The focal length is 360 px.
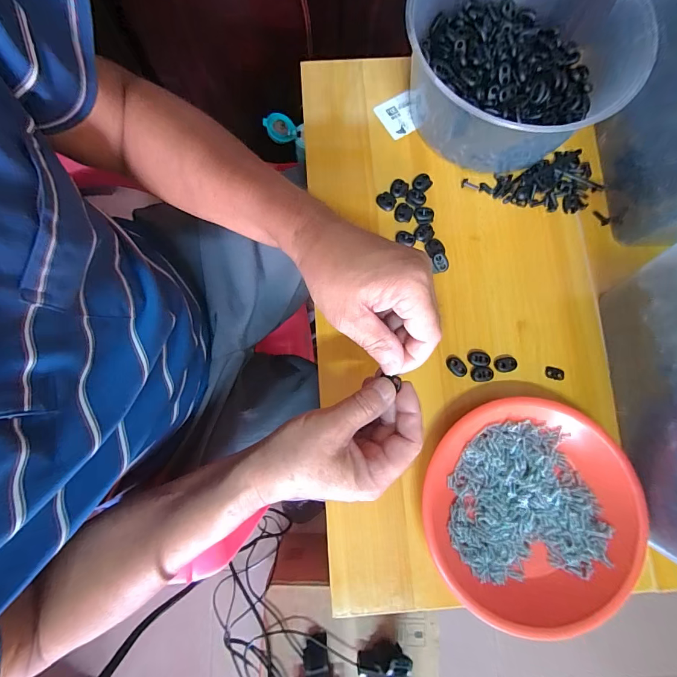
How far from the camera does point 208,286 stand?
1.443ft

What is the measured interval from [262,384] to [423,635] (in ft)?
1.57

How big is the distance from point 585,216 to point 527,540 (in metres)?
0.34

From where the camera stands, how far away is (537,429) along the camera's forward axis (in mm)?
349

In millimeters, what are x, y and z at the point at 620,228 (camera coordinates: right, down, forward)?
(310, -121, 398)

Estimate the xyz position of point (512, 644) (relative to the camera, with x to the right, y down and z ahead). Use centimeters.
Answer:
(41.1, 72.3, 85.6)

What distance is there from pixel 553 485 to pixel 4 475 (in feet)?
1.35

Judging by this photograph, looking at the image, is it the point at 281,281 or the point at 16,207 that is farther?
the point at 281,281

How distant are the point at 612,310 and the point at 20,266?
0.48m

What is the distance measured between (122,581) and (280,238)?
0.28 m

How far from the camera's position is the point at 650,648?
31.91 inches

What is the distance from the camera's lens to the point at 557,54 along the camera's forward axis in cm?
39.9

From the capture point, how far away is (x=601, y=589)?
316 millimetres

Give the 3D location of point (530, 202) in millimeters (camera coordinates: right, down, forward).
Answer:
(214, -152, 404)

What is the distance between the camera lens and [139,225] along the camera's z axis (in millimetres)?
455

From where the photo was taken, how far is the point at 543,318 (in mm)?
385

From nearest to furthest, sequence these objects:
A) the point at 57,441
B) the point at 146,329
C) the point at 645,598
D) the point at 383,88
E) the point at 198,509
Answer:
the point at 57,441 < the point at 198,509 < the point at 146,329 < the point at 383,88 < the point at 645,598

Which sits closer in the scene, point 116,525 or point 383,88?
point 116,525

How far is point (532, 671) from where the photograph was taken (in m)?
0.79

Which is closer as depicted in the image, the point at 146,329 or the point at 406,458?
the point at 406,458

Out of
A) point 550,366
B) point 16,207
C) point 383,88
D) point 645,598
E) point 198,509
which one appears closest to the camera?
point 16,207

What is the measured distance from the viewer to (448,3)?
1.302 feet

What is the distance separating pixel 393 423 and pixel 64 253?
0.25 metres
